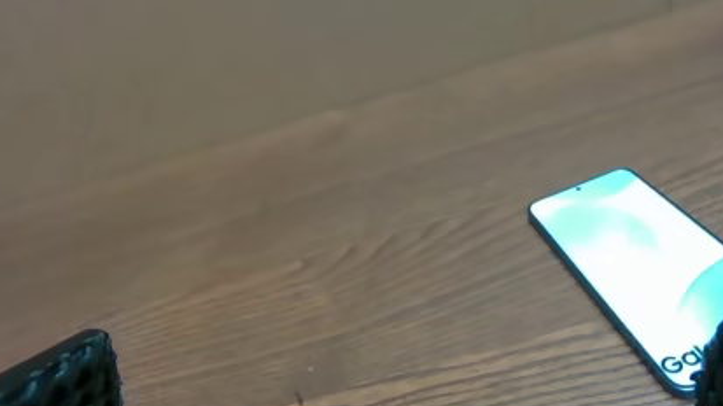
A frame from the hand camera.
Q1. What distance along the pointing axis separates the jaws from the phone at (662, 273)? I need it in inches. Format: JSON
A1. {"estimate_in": 6.7}

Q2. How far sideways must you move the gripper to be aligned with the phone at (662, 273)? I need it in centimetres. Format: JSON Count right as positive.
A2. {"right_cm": 14.1}

